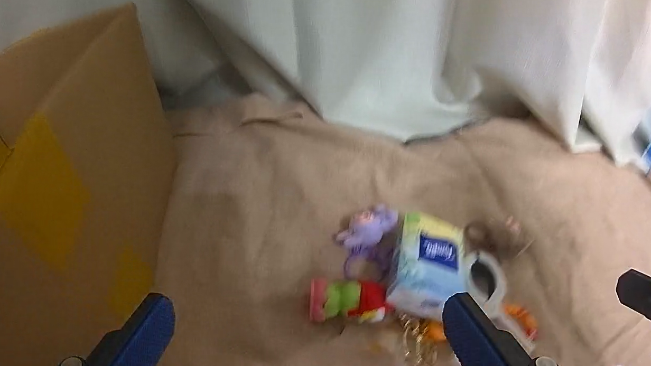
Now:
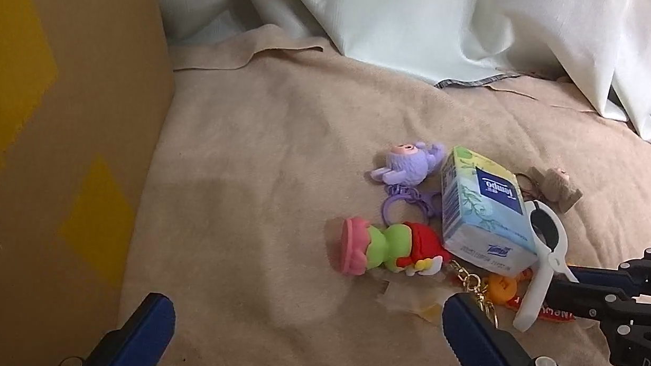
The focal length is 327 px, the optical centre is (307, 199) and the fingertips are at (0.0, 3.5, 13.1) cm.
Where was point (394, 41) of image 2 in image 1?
[370, 99]
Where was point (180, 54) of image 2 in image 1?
[179, 119]
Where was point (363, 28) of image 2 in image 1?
[339, 91]
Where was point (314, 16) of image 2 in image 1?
[293, 86]
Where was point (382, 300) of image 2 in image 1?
[340, 340]
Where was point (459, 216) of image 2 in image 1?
[396, 279]
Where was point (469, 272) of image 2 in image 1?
[410, 318]
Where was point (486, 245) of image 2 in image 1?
[419, 300]
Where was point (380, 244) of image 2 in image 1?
[336, 299]
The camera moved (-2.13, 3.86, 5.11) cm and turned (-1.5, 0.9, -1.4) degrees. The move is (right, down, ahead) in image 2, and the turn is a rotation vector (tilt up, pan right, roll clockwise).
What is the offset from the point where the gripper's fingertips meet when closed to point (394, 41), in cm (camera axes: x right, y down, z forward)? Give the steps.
In image 1: (370, 99)
Lens distortion: too large to triangulate
Depth by eye ≈ 27.6 cm
Right of the camera ≈ 8.2 cm
Down from the camera ≈ -14.9 cm
Offset = (right, down, depth) - fingertips = (8.2, -14.9, 27.6) - (0.0, 3.5, 13.1) = (8.2, -18.4, 14.5) cm
Between the fingers? no
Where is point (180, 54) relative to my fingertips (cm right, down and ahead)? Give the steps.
In image 1: (179, 119)
Lens distortion: too large to triangulate
Depth by eye ≈ 28.0 cm
Right of the camera ≈ -12.4 cm
Down from the camera ≈ -14.2 cm
Offset = (right, down, depth) - fingertips = (-12.4, -14.2, 28.0) - (0.0, 3.5, 13.1) = (-12.4, -17.7, 14.9) cm
Between the fingers? no
